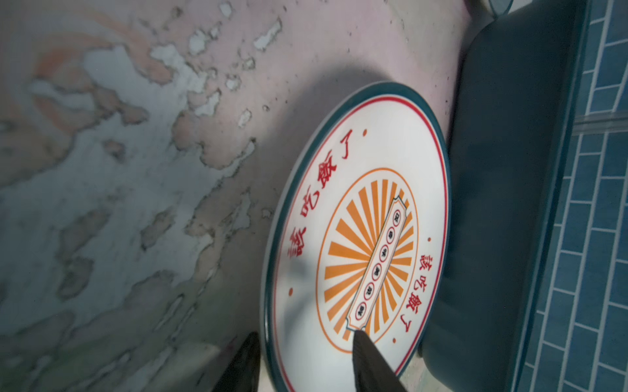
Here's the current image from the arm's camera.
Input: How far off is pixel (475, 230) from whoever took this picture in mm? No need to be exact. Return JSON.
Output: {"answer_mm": 182}
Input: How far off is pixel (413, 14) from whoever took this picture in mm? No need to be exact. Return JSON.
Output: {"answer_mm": 146}
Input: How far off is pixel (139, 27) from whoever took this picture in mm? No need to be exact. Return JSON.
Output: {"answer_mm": 60}
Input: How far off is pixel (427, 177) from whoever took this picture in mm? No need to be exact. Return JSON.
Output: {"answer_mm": 164}
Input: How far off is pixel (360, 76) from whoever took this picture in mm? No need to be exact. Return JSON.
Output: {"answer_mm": 121}
